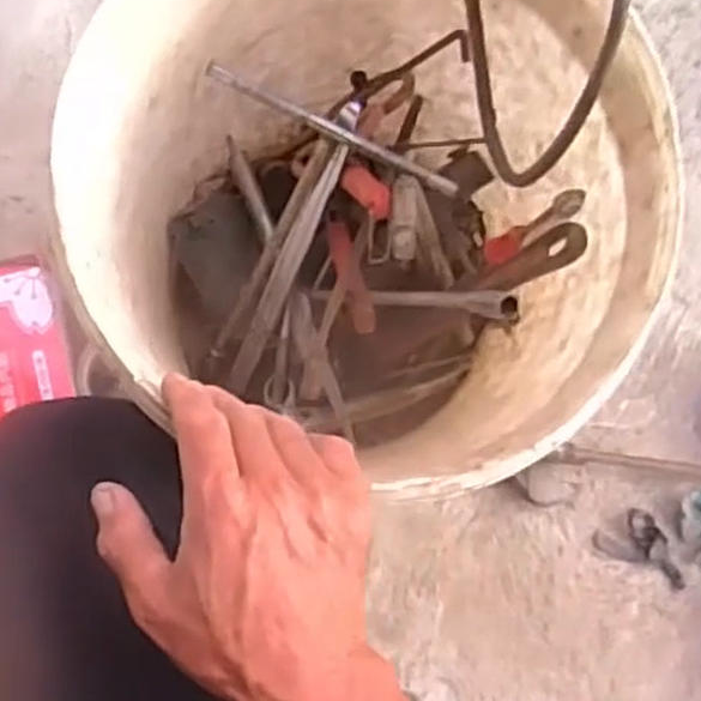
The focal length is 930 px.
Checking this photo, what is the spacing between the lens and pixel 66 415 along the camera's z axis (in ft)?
1.722

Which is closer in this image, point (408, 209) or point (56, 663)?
point (56, 663)

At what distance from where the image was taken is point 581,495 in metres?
0.826

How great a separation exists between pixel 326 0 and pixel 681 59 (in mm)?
516

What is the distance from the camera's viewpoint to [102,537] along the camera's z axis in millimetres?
398

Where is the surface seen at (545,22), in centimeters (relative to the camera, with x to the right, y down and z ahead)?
(10.4, -17.8, 52.6)

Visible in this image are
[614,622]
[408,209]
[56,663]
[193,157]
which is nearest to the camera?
[56,663]

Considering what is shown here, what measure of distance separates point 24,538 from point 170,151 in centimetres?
28.4

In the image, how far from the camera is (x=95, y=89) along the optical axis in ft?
1.539

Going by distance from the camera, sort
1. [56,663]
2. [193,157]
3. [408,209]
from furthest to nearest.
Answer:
[193,157], [408,209], [56,663]

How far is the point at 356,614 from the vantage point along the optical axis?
1.315 ft

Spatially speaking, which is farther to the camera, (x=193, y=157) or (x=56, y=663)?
(x=193, y=157)

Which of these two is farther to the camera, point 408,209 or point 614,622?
point 614,622

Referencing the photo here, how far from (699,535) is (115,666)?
53.3 centimetres

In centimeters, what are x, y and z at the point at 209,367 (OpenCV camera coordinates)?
(-11.8, 1.4, 76.4)

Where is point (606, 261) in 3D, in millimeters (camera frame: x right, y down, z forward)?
(140, -49, 539)

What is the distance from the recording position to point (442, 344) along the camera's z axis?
0.750m

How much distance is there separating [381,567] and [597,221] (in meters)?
0.357

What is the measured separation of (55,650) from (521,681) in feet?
1.374

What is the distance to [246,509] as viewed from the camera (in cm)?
37.9

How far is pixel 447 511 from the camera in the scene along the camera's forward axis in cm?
80.2

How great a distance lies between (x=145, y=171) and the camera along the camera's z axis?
61.0cm

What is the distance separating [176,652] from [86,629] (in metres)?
0.147
